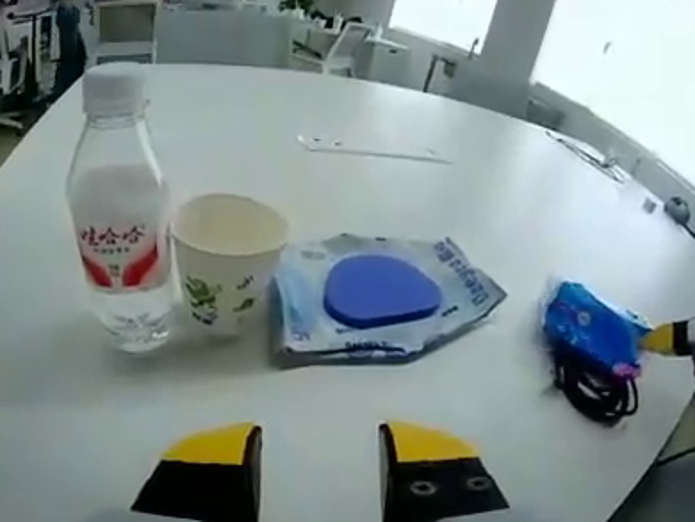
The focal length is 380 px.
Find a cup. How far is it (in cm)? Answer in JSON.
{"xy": [228, 261], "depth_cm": 20.5}
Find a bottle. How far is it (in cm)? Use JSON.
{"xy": [122, 237], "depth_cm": 16.7}
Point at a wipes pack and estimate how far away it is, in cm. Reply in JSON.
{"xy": [384, 296], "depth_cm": 30.6}
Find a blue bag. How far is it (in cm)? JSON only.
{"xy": [592, 328], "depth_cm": 29.9}
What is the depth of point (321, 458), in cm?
20.1
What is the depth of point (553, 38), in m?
2.13
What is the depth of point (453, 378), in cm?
26.7
